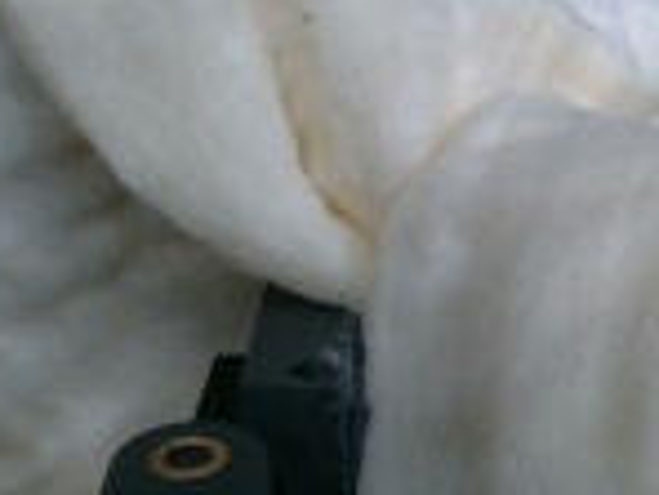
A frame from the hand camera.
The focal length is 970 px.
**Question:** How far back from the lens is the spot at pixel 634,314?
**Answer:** 68mm

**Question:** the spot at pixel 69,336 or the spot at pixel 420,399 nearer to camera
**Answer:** The spot at pixel 420,399

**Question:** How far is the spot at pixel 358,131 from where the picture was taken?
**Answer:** 85mm

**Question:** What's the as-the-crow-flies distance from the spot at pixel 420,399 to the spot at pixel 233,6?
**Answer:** 38mm

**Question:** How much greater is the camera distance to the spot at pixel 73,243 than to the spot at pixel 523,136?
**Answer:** 22mm

